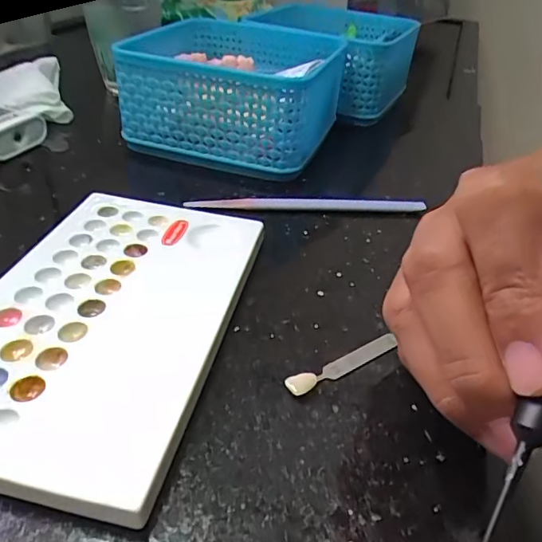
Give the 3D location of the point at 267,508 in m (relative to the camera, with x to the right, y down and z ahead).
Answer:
(-0.001, 0.070, 0.144)

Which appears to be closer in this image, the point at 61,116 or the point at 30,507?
the point at 30,507

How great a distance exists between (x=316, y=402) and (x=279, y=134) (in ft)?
0.570

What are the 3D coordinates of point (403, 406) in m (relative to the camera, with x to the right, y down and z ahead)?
(0.048, 0.049, 0.177)

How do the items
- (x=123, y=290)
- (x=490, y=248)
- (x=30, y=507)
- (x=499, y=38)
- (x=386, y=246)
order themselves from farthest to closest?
(x=499, y=38) → (x=386, y=246) → (x=123, y=290) → (x=30, y=507) → (x=490, y=248)

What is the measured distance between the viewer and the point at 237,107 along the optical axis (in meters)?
0.293

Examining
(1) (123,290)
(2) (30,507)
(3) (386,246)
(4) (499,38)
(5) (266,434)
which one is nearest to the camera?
(2) (30,507)

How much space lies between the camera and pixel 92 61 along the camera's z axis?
44.5 cm

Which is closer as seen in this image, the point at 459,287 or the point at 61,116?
the point at 459,287

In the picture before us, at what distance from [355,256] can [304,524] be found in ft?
0.464

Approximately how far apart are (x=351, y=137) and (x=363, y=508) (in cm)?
31.9

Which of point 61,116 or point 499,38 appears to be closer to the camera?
point 61,116

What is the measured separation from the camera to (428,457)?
16.1 centimetres

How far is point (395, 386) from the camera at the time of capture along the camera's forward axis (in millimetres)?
185

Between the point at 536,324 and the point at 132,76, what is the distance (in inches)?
11.03

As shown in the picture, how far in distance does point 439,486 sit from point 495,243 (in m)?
0.085

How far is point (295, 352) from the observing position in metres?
0.195

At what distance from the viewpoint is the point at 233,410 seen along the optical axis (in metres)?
0.171

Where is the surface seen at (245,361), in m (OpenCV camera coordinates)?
(-0.010, 0.035, 0.189)

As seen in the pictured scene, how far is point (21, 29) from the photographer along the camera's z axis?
64.8 centimetres

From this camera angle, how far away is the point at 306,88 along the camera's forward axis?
281 millimetres

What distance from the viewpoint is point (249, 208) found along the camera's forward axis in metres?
0.279

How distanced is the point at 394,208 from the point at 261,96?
10.1 centimetres
